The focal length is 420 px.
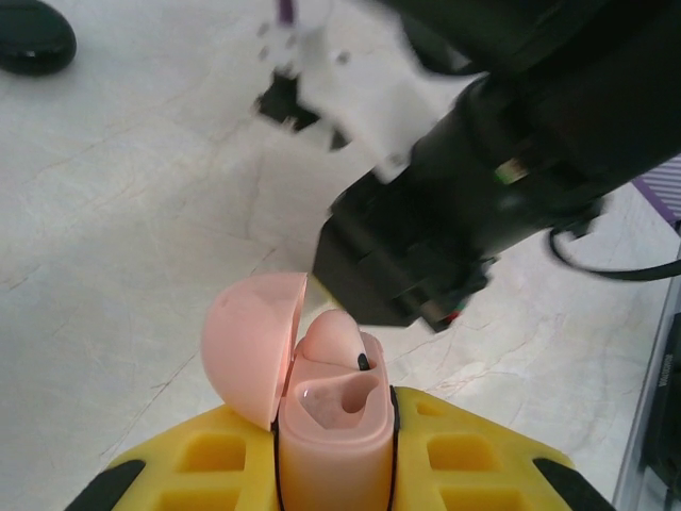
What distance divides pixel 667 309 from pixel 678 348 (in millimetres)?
57

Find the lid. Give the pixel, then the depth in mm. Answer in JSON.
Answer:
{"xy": [250, 343], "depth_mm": 68}

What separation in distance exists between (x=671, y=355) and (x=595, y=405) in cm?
13.8

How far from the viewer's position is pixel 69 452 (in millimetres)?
170

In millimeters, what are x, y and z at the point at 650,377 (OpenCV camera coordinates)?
(284, 108, 371)

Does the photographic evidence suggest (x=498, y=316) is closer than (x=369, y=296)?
No

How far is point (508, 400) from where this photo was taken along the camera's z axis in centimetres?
28.5

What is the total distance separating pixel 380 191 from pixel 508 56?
0.232 ft

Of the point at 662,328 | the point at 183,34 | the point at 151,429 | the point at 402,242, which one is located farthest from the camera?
the point at 662,328

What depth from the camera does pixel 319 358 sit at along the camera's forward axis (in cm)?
8.3

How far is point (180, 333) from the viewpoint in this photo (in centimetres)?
21.0

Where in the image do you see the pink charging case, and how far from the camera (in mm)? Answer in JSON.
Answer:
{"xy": [332, 463], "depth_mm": 62}

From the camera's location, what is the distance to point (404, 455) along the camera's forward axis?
6.2 centimetres

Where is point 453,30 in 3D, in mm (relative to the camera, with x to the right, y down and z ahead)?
(26, -50, 91)

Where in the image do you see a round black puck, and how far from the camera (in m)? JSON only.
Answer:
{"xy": [32, 37], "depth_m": 0.223}

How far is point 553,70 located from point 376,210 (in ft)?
0.227

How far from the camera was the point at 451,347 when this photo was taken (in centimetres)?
28.3

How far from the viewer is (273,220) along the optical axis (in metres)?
0.264

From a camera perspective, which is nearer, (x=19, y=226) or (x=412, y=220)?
(x=412, y=220)

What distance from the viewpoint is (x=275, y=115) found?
18.2 cm
